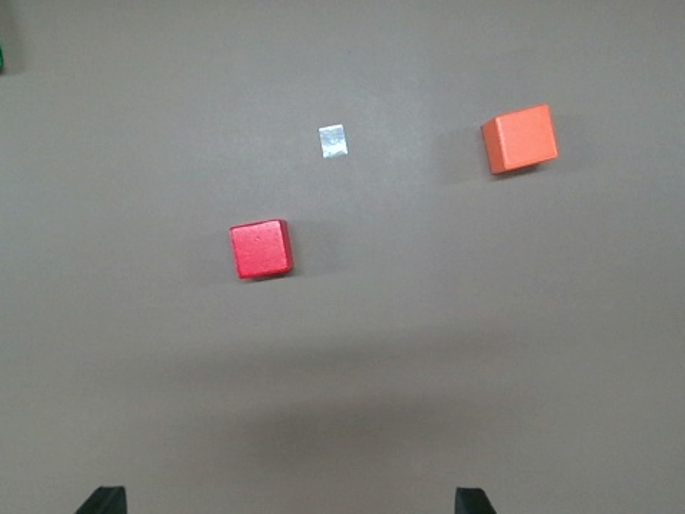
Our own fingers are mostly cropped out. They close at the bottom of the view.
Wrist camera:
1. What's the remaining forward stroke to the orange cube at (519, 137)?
Looks like 35.5 cm.
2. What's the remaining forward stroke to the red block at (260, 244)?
Looks like 36.6 cm.
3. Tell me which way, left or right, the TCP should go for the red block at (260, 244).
The answer is left.
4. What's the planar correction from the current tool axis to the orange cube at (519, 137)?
It's 18.3 cm right and 17.1 cm up.
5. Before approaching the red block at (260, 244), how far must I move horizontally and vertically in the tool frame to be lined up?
Move 5.3 cm left and 7.3 cm up.
